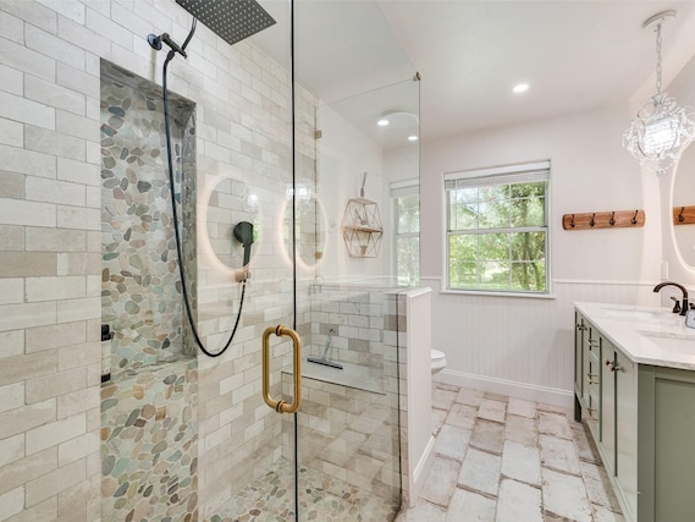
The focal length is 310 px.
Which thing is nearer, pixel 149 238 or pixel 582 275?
pixel 149 238

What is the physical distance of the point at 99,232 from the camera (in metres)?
1.09

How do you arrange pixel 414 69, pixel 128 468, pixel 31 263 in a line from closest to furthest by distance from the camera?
1. pixel 31 263
2. pixel 128 468
3. pixel 414 69

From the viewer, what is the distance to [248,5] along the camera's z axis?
4.25 ft

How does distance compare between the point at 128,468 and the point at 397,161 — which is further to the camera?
the point at 397,161

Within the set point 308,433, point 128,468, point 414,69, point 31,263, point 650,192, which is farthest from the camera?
point 650,192

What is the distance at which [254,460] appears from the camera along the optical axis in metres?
1.66

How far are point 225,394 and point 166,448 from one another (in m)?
0.32

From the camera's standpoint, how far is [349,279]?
2.13m

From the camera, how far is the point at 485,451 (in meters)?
2.07

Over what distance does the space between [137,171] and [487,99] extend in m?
2.54

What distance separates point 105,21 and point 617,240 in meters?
3.52

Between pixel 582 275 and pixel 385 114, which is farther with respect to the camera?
pixel 582 275

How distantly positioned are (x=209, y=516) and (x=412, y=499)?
102 cm

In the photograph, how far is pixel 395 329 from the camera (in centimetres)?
170

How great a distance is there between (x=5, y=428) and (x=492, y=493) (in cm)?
213

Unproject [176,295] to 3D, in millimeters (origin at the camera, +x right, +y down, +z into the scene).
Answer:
(-805, 160, 1453)

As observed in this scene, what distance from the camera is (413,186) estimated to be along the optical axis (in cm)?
247

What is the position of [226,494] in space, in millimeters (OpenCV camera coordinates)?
(-601, 1160, 1537)

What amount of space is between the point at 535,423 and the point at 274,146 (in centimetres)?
280

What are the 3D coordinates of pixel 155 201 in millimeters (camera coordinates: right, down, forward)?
(-859, -269, 1382)

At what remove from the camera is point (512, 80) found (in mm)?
2242

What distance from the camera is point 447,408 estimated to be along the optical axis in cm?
269
